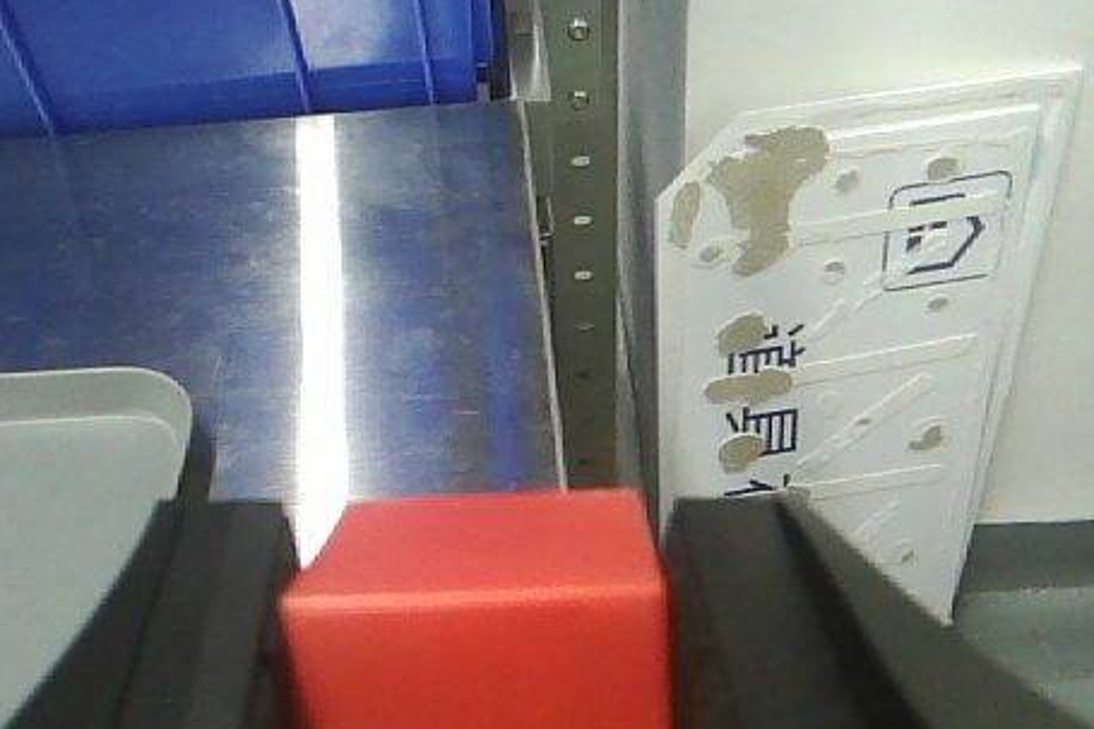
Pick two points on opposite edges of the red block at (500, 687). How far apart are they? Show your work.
Physical span ≈ 3.1 cm
Edges: (295, 696), (669, 680)
Span in the image = √((669 − 295)² + (696 − 680)²) = 374 px
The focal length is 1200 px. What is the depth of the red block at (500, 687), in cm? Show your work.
Distance = focal length × physical span / span in the image = 1200 × 3.1 / 374 = 9.9 cm
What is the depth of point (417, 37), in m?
0.58
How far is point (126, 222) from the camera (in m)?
0.53
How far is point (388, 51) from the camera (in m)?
0.58
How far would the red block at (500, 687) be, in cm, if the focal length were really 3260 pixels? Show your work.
Distance = focal length × physical span / span in the image = 3260 × 3.1 / 374 = 27.0 cm
